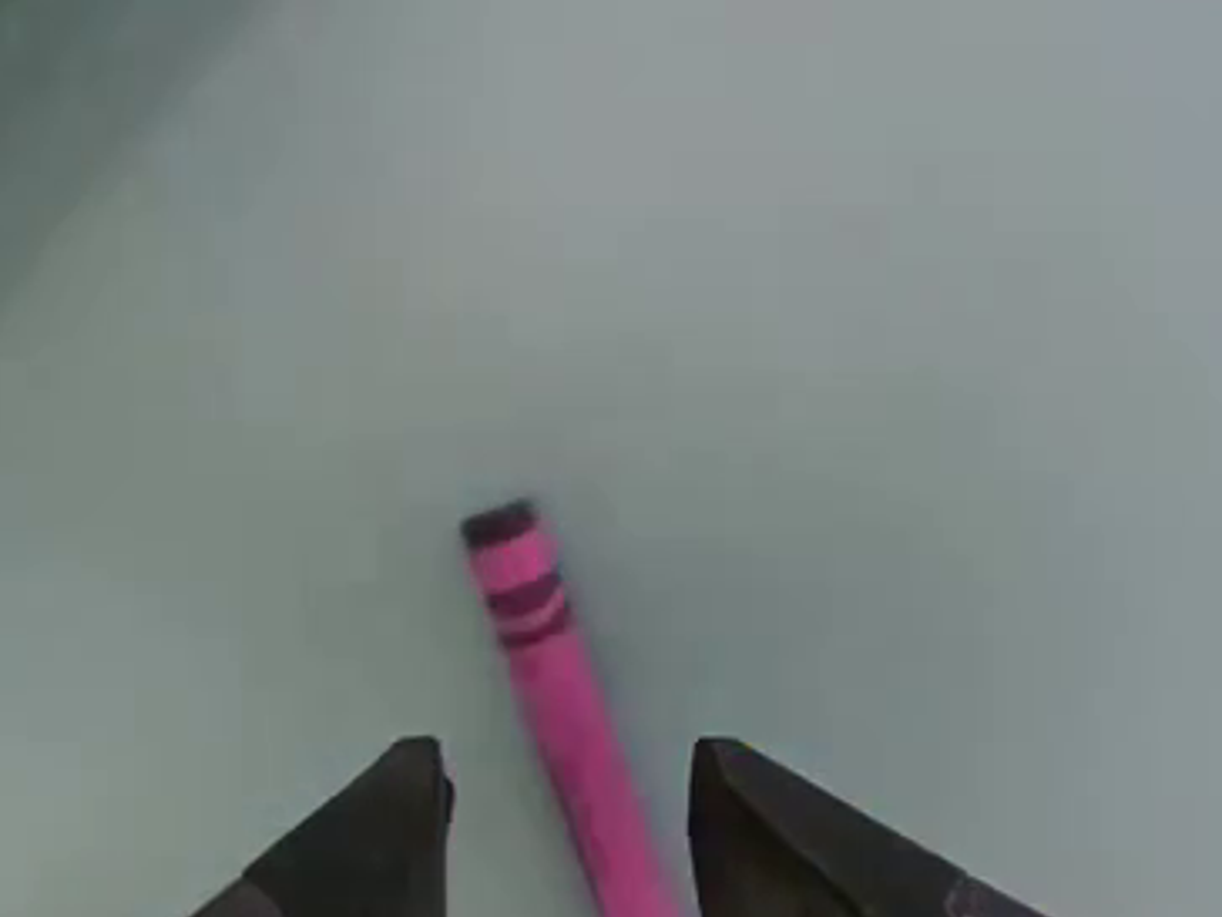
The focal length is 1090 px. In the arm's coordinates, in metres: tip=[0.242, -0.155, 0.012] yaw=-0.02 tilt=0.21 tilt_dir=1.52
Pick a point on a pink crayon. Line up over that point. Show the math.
Pink crayon: at (589, 797)
Where the gripper would land: (567, 795)
Offset right in the image ≈ 0.001 m
Offset up in the image ≈ 0.001 m
Image right, in the arm's axes = (cos(yaw), sin(yaw)) = (cos(-0.02), sin(-0.02)) = (1.000, -0.020)
Image up, in the arm's axes = (-sin(yaw), cos(yaw)) = (0.020, 1.000)
Move = offset right × image right + offset up × image up = 0.001 × (1.000, -0.020) + 0.001 × (0.020, 1.000) = (0.001, 0.001) m
New position = tip + move = (0.242, -0.155) + (0.001, 0.001) = (0.243, -0.154) m
Distance to move = √(0.001² + 0.001²) = 0.001 m
Lined up already (within 0.02 m)? 0.001 < 0.02, so yes
